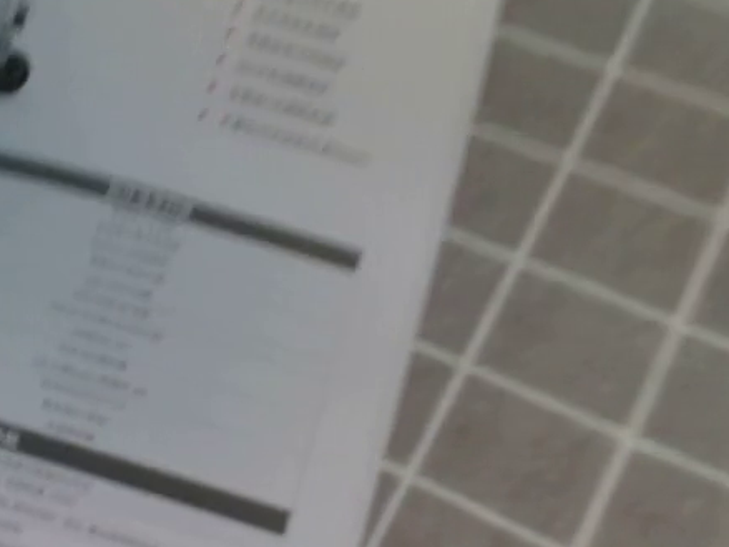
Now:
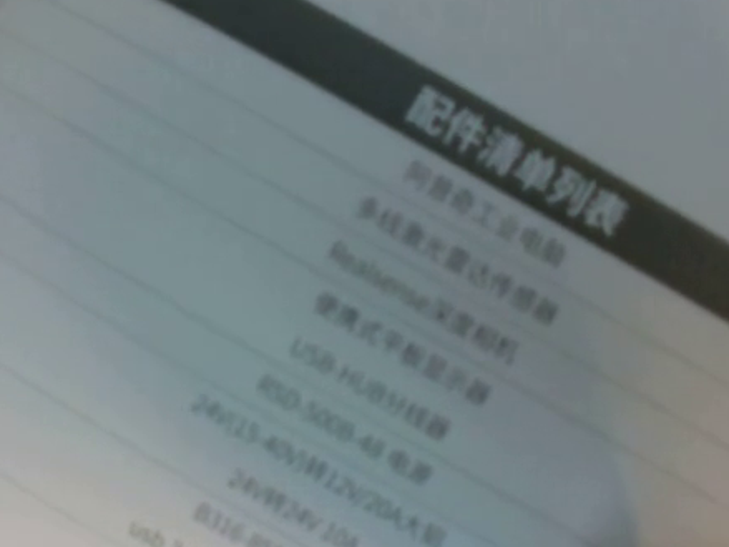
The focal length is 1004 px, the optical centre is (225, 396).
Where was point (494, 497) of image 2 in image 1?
[189, 324]
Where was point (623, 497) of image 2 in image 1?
[235, 315]
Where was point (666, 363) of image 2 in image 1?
[240, 265]
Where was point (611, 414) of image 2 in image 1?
[225, 286]
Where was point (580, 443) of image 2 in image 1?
[216, 298]
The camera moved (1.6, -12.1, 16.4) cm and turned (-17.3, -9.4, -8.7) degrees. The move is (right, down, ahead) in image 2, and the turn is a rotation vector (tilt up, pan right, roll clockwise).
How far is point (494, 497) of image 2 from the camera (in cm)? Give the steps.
In image 1: (189, 324)
Lens distortion: small
With the camera's turn undone = (189, 324) rotated by (17.3, 9.4, 8.7) degrees = (395, 9)
Disparity in y = 9 - 497 = -488 px
Pixels from centre = 9 - 396 = -387 px
Depth = (focal length × move down - pixels from centre × move ahead) / disparity = (1004 × (-12.1) - (-387) × 16.4) / (-488) = (-12148.4 - (-6346.8)) / (-488) = -5801.6 / (-488) = 11.9 cm
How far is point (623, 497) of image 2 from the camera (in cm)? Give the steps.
In image 1: (235, 315)
Lens distortion: small
With the camera's turn undone = (235, 315) rotated by (17.3, 9.4, 8.7) degrees = (447, 5)
Disparity in y = 5 - 497 = -492 px
Pixels from centre = 5 - 396 = -391 px
Depth = (focal length × move down - pixels from centre × move ahead) / disparity = (1004 × (-12.1) - (-391) × 16.4) / (-492) = (-12148.4 - (-6412.4)) / (-492) = -5736 / (-492) = 11.7 cm
